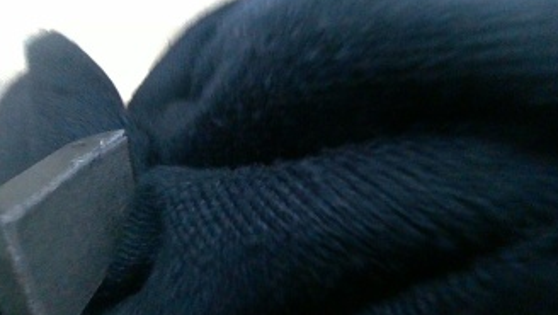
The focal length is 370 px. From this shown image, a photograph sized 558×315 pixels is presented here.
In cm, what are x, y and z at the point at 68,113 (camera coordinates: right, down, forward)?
(-7.1, -1.5, 12.9)

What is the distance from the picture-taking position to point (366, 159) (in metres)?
0.07

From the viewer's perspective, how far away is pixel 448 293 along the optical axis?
2.10 inches

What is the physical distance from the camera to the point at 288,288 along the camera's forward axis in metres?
0.06

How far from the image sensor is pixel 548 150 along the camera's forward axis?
54 mm

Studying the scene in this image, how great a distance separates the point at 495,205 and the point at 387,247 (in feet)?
0.06

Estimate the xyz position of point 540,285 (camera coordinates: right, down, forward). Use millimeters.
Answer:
(36, 18, 48)

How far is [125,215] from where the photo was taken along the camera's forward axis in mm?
91

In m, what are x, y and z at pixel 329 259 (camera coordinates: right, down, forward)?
(0.008, 0.017, 0.060)

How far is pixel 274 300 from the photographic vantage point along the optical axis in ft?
0.21

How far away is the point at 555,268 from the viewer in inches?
1.88

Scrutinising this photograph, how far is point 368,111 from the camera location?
0.218ft

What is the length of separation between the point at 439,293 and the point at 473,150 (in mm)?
23

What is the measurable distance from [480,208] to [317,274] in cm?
2.8

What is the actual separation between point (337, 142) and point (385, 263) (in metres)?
0.03

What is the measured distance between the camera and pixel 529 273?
49mm
